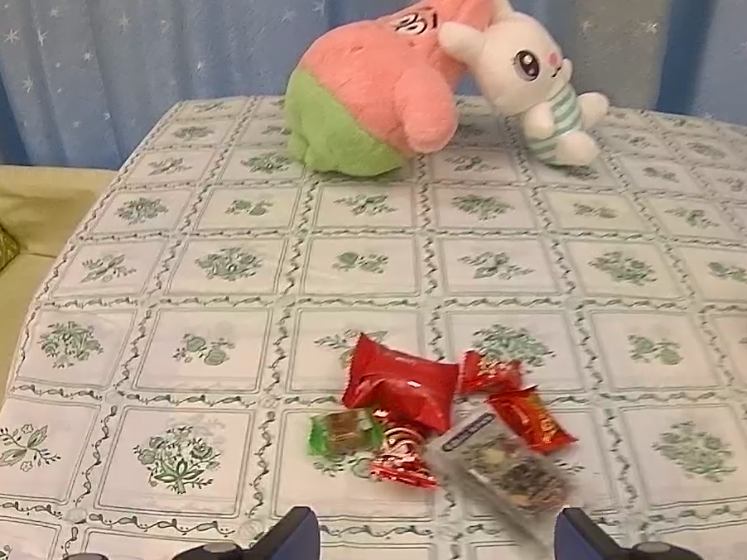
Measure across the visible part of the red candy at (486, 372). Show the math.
True span ≈ 3.7 cm
Edge pixels: (460, 372), (521, 372)
Apparent span = 521 − 460 = 61 px
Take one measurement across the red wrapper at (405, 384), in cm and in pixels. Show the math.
True span ≈ 6.1 cm
Edge pixels: (349, 369), (453, 397)
Apparent span = √((453 − 349)² + (397 − 369)²) = 108 px
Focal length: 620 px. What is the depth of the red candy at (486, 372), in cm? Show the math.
Distance = focal length × true span ÷ apparent span = 620 × 3.7 ÷ 61 = 37.6 cm
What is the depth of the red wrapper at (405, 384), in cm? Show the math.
Distance = focal length × true span ÷ apparent span = 620 × 6.1 ÷ 108 = 35.0 cm
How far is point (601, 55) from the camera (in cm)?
72.3
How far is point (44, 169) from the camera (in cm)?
93.6
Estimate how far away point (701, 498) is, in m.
0.33
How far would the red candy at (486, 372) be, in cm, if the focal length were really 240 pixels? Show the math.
Distance = focal length × true span ÷ apparent span = 240 × 3.7 ÷ 61 = 14.6 cm
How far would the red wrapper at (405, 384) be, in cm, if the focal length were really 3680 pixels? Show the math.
Distance = focal length × true span ÷ apparent span = 3680 × 6.1 ÷ 108 = 207.9 cm
